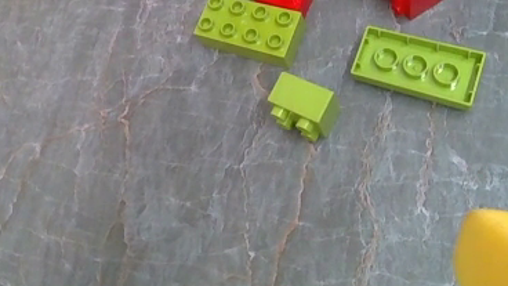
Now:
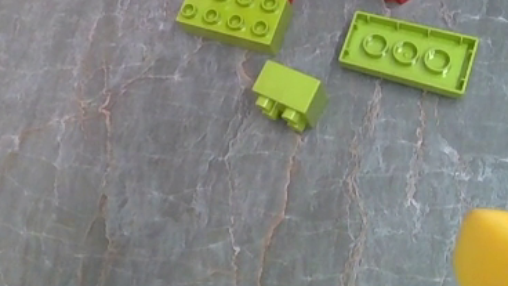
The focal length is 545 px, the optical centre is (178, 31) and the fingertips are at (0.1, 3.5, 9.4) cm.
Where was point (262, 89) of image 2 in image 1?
[277, 99]
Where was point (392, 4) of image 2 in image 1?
[402, 20]
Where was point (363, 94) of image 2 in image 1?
[374, 106]
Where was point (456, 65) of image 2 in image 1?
[464, 78]
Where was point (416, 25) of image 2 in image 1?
[425, 40]
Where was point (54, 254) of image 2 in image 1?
[74, 258]
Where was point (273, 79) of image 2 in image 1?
[287, 90]
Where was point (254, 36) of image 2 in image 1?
[269, 49]
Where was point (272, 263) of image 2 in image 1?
[286, 268]
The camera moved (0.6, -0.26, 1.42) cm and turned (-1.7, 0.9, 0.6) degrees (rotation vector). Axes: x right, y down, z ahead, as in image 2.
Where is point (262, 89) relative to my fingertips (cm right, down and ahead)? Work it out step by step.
Match in image 1: (277, 99)
Lens distortion: small
With the camera's turn undone = (277, 99) rotated by (1.7, -0.9, -0.6) degrees = (268, 81)
Shift in y = 81 - 89 = -8 px, too small to triangulate
Estimated depth ~ 28.8 cm
Right of the camera = (x - centre x) * depth / focal length = (262 - 178) * 28.8 / 545 = 4.4 cm
Down from the camera = (y - centre y) * depth / focal length = (89 - 31) * 28.8 / 545 = 3.1 cm
Offset = (right, down, depth) - fingertips = (4.4, 3.1, 28.8) - (0.1, 3.5, 9.4) = (4.3, -0.4, 19.4) cm
Would the fingertips close on that exact spot? no
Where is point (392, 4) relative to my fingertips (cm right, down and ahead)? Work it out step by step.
Match in image 1: (402, 20)
Lens distortion: small
With the camera's turn undone = (402, 20) rotated by (1.7, -0.9, -0.6) degrees = (392, 2)
Shift in y = 2 - 4 = -2 px, too small to triangulate
Estimated depth ~ 31.4 cm
Right of the camera = (x - centre x) * depth / focal length = (392 - 178) * 31.4 / 545 = 12.3 cm
Down from the camera = (y - centre y) * depth / focal length = (4 - 31) * 31.4 / 545 = -1.6 cm
Offset = (right, down, depth) - fingertips = (12.3, -1.6, 31.4) - (0.1, 3.5, 9.4) = (12.2, -5.1, 22.0) cm
Would the fingertips close on that exact spot? no
